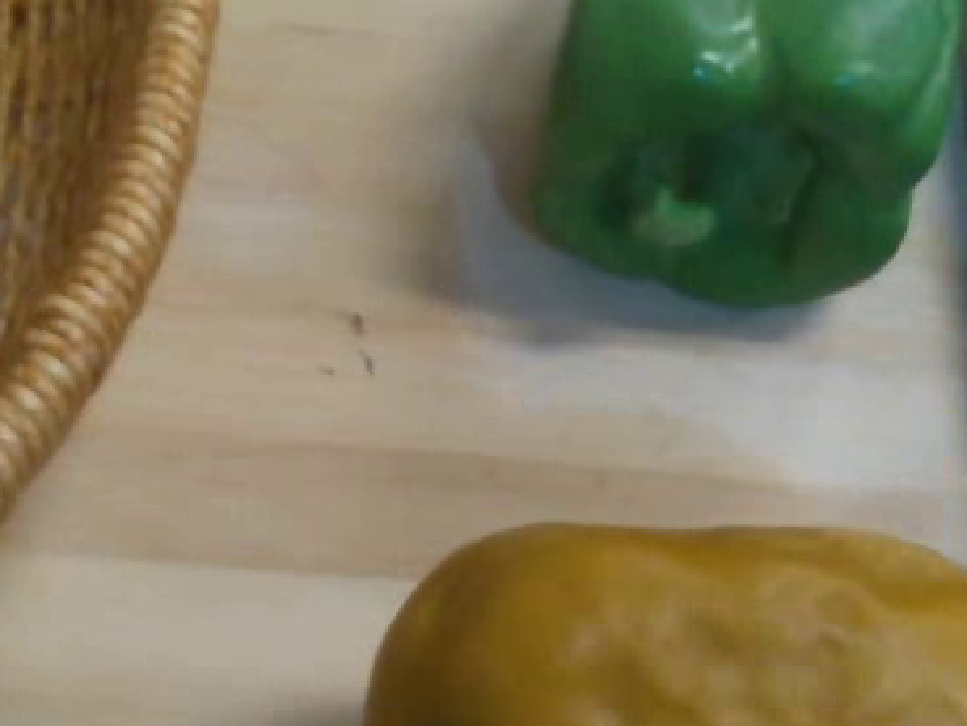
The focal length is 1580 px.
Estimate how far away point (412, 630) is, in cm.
18.7
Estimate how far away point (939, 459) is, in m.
0.290
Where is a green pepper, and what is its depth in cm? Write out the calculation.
Position in the image: (750, 95)
Opposite edges: (551, 108), (949, 108)
Span in pixels = 949 - 551 = 398 px
Actual span ≈ 6.4 cm
Distance = focal length × actual span / span in pixels = 1580 × 6.4 / 398 = 25.4 cm
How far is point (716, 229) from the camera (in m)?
0.275
